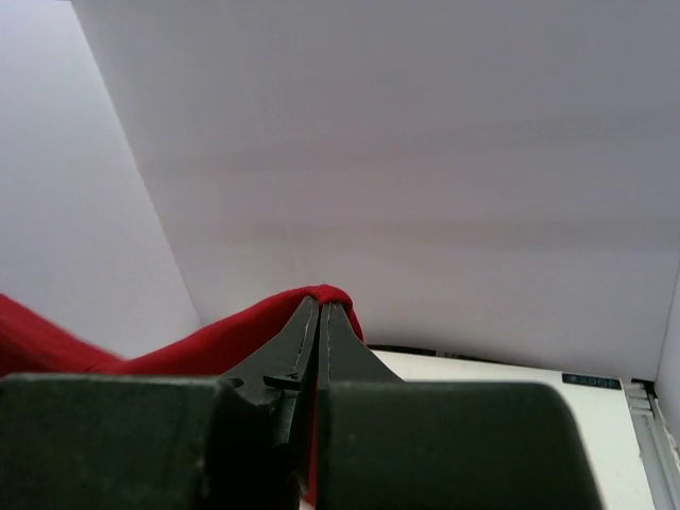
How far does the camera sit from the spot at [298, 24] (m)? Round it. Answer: 0.79 m or so.
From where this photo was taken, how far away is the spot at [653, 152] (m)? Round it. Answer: Looks like 0.67 m.
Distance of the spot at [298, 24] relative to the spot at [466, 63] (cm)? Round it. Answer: Best guess: 33 cm.
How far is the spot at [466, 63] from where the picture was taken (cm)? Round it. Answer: Close to 71 cm.
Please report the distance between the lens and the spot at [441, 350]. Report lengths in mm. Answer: It's about 1064 mm away.
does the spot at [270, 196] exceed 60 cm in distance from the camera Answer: yes
